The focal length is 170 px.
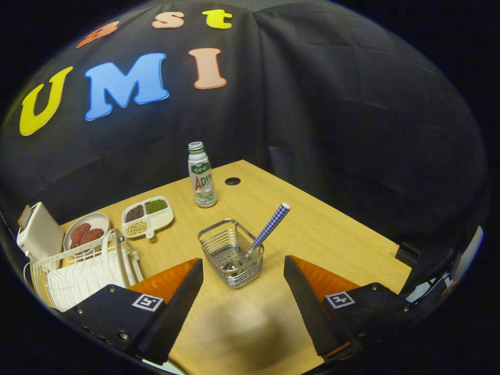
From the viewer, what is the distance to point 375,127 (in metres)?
0.476

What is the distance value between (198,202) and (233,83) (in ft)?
2.282

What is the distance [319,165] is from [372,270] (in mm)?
601

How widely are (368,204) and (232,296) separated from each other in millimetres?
694

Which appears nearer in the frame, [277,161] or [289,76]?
[289,76]

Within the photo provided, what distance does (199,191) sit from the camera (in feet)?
1.425

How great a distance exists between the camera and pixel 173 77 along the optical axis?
52.7 centimetres

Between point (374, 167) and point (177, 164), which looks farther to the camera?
point (177, 164)

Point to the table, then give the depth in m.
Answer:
(333, 239), 0.338 m

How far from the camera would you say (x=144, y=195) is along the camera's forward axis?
0.544 m

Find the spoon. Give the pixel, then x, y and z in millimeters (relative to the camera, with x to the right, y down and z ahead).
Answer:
(270,227), at (26, 56, 203)

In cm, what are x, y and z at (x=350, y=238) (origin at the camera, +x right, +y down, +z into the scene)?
(23.5, 13.2, 33.2)

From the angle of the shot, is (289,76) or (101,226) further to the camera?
(289,76)

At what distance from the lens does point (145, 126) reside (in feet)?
1.819

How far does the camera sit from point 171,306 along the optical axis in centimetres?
6.3

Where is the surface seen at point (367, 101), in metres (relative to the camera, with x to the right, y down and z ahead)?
(0.446, -0.377, 0.443)

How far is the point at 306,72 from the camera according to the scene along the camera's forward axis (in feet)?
1.841

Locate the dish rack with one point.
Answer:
[83,271]

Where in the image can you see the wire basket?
(232, 253)

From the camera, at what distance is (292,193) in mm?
523

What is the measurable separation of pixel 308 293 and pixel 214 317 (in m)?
0.221
